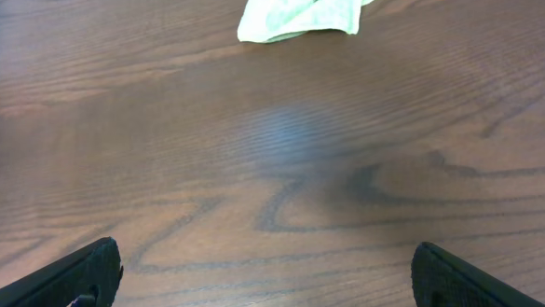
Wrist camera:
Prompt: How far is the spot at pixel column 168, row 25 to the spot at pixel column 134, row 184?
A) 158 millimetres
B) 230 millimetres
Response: B)

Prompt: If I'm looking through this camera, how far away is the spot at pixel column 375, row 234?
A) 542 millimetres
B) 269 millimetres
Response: B)

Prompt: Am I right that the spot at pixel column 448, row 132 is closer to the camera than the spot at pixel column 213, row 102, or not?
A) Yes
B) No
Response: A)

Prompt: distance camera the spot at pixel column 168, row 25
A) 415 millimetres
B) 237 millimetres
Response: A)

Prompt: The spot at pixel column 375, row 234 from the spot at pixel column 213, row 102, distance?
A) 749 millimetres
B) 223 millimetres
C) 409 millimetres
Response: B)

